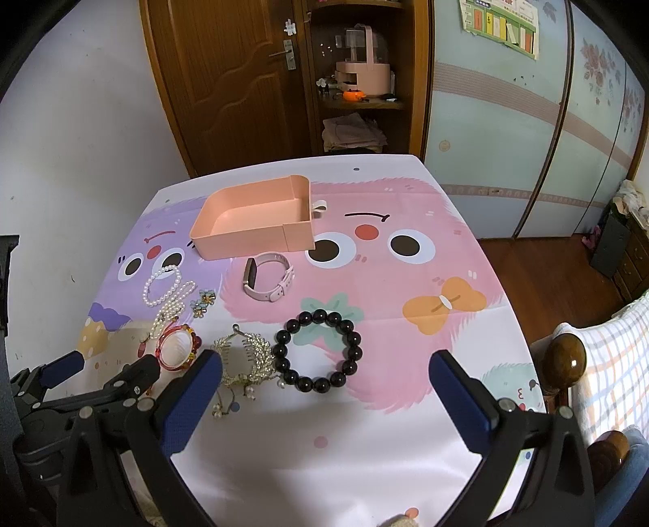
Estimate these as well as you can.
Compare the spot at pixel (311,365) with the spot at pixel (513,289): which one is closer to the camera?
the spot at pixel (311,365)
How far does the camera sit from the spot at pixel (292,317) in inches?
10.6 in
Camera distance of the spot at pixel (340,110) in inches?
46.4 in
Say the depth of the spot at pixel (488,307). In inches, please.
9.9 in
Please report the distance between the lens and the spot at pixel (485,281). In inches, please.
10.9 in
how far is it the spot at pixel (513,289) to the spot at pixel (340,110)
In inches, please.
53.5 in
